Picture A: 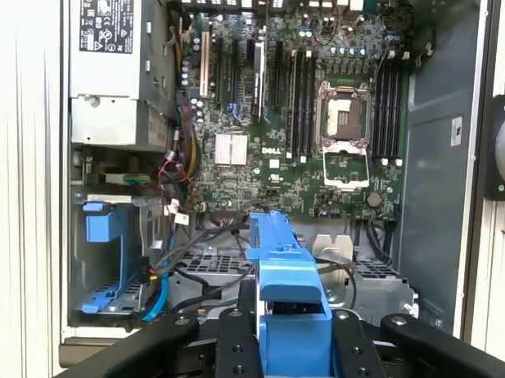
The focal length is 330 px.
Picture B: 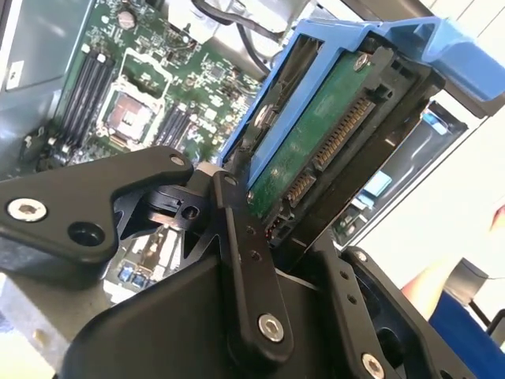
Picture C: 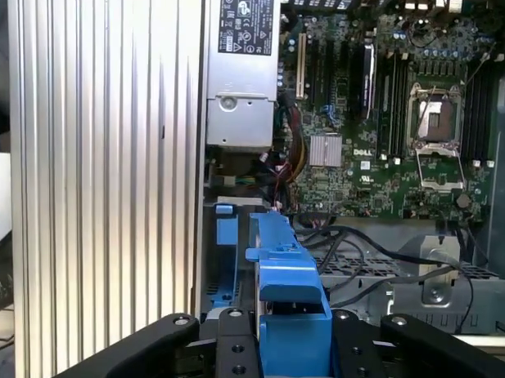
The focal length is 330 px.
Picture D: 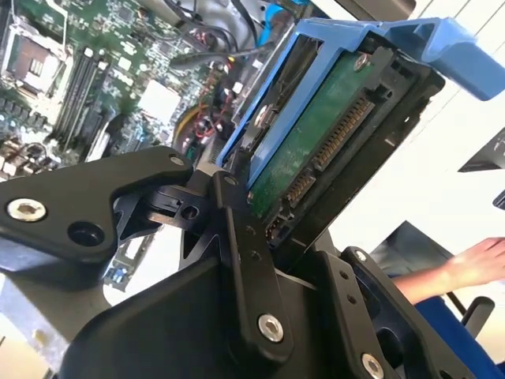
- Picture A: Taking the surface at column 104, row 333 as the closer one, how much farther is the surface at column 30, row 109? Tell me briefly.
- Roughly 16.6 cm.
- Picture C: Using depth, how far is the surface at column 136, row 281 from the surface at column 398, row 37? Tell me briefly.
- Around 52.7 cm.
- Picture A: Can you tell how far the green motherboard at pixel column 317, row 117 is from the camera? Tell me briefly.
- Looks like 46.4 cm.
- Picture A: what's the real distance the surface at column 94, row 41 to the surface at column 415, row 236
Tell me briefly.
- approx 44.2 cm
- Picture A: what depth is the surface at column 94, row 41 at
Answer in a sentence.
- I'd say 30.9 cm.
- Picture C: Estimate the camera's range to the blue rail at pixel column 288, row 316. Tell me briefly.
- 10.3 cm or so.
